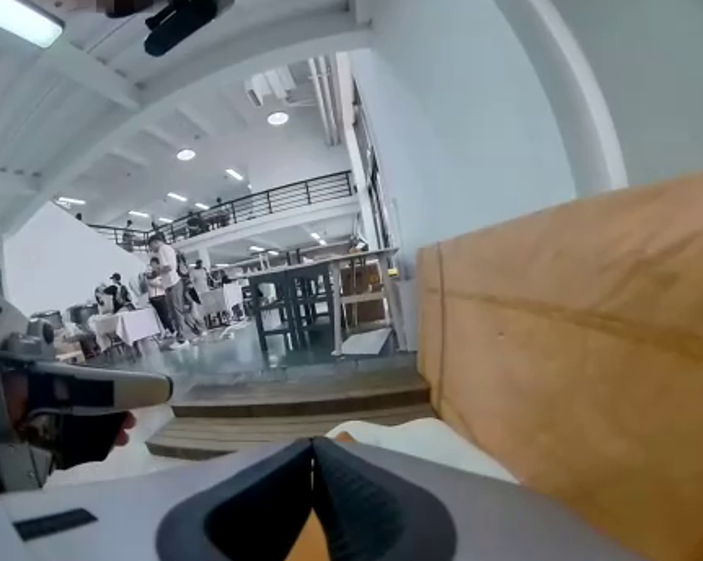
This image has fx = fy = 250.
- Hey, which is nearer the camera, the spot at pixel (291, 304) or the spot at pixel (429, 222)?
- The spot at pixel (429, 222).
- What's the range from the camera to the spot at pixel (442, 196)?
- About 127 centimetres.
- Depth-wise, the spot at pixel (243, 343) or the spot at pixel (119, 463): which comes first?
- The spot at pixel (119, 463).
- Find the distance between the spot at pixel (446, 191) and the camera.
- About 121 centimetres.
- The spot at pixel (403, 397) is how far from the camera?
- About 137 centimetres.
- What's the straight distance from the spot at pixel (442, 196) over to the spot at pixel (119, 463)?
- About 257 centimetres.
